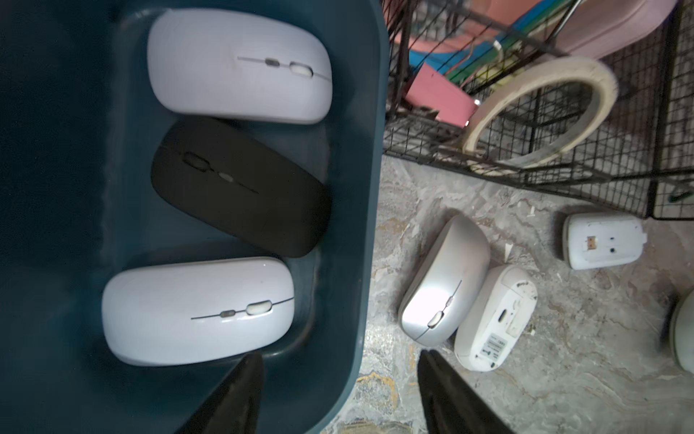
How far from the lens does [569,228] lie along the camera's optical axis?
24.3 cm

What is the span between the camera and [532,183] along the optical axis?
24.2 centimetres

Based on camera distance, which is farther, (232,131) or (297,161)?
(297,161)

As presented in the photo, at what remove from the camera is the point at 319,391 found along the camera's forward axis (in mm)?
143

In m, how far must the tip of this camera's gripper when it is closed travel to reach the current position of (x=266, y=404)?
0.085

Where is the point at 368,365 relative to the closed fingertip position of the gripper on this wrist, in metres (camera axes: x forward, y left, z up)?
(0.113, -0.023, -0.064)

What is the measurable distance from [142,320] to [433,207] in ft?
0.726

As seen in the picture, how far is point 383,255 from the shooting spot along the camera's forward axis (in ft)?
0.679

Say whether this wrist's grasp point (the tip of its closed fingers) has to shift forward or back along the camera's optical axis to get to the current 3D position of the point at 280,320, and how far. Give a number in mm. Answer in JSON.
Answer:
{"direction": "forward", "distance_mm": 68}

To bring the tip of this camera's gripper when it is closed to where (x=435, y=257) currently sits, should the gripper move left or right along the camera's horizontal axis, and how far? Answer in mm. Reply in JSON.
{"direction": "right", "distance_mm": 77}

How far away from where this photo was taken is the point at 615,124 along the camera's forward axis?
0.913 feet

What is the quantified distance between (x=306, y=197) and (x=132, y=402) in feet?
0.486

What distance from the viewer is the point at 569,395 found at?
0.929 feet

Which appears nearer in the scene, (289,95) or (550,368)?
(289,95)

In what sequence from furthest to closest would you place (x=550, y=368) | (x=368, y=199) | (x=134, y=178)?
1. (x=550, y=368)
2. (x=134, y=178)
3. (x=368, y=199)

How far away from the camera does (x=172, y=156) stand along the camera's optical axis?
140 mm

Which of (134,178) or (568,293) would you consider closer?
(134,178)

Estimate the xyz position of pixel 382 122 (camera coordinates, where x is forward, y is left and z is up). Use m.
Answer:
(0.129, -0.022, 0.049)

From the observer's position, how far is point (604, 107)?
16.0 centimetres

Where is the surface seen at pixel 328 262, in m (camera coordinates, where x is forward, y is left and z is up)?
(0.175, 0.009, -0.027)

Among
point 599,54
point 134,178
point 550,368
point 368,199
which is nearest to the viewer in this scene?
point 368,199

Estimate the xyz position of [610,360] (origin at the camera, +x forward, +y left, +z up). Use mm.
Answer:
(302, -337, -161)

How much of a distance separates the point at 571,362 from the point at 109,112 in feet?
1.565

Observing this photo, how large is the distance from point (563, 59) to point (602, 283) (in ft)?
0.920

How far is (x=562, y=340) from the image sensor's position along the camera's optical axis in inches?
10.83

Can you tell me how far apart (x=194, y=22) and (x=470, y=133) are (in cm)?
19.0

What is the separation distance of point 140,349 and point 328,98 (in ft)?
0.606
